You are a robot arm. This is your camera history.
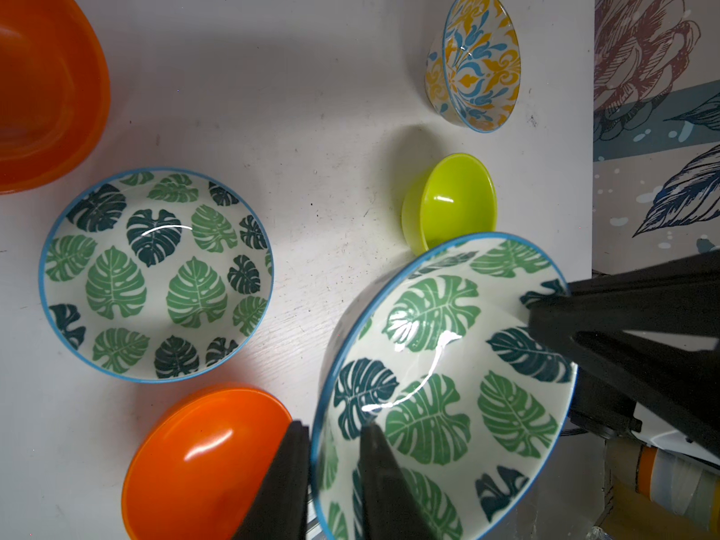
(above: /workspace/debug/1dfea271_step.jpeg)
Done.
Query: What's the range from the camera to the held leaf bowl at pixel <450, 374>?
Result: ~16.1 cm.
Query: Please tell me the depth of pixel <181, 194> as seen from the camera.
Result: ~18.5 cm.
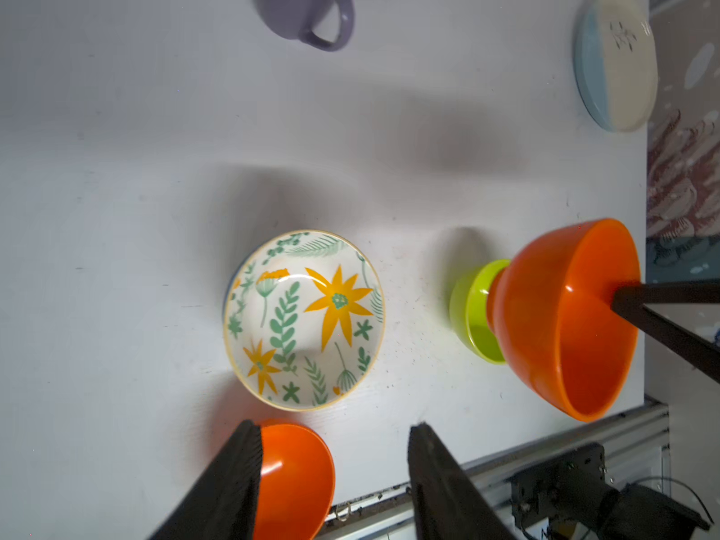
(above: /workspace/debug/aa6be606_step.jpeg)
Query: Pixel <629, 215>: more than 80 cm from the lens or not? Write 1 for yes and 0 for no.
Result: 0
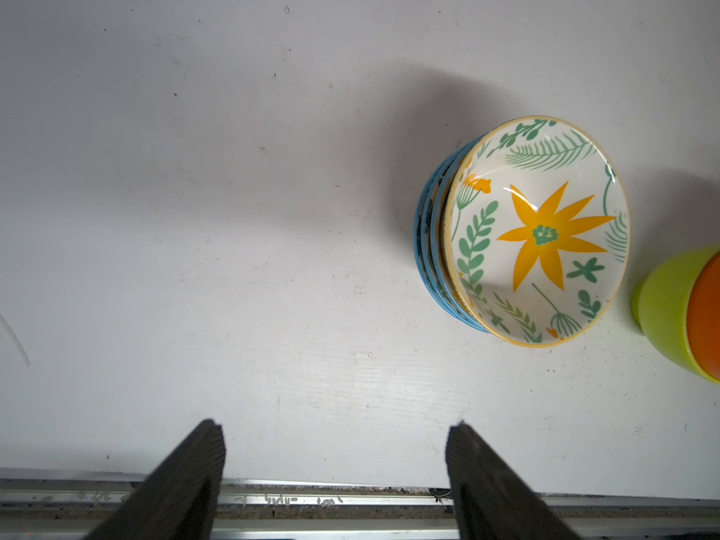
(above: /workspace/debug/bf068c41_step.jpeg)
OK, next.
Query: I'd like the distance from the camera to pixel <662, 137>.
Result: ~31.6 cm.
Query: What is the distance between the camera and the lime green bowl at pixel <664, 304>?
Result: ~27.9 cm.
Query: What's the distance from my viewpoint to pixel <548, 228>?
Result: ~22.2 cm.
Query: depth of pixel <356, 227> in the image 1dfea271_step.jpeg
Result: ~30.5 cm.
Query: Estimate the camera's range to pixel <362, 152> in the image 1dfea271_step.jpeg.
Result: ~30.0 cm.
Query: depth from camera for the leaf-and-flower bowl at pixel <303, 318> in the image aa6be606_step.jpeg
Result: ~26.1 cm.
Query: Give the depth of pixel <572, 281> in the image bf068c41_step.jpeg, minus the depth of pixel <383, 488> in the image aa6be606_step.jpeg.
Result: -15.2 cm.
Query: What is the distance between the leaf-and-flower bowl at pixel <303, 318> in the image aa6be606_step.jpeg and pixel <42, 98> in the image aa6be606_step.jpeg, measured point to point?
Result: ~26.1 cm.
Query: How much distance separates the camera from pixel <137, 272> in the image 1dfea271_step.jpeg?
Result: ~19.5 cm.
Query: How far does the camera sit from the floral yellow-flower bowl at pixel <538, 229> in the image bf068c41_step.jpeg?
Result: ~22.5 cm.
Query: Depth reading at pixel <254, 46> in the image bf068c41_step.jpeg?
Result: ~21.9 cm.
